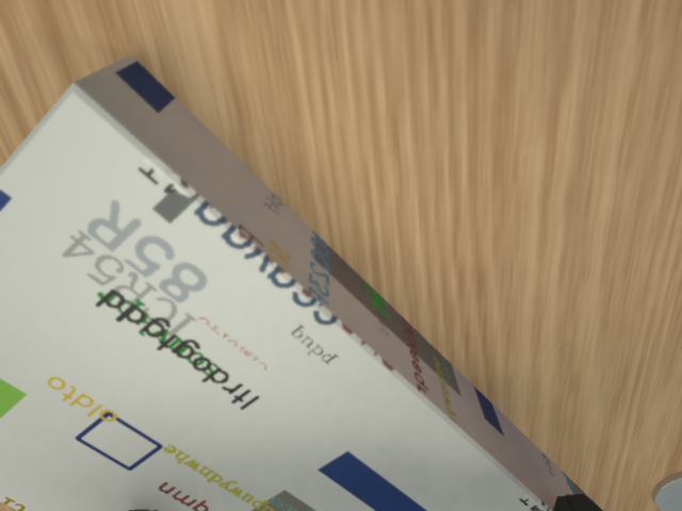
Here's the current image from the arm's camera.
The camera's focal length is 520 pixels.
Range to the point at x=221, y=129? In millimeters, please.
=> 101 mm
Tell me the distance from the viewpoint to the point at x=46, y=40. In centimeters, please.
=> 9.2 cm
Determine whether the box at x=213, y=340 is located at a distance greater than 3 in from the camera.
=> yes
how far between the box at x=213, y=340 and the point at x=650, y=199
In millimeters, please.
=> 95 mm
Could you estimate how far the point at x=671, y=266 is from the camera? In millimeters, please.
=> 119 mm
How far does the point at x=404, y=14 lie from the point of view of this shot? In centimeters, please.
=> 9.1 cm
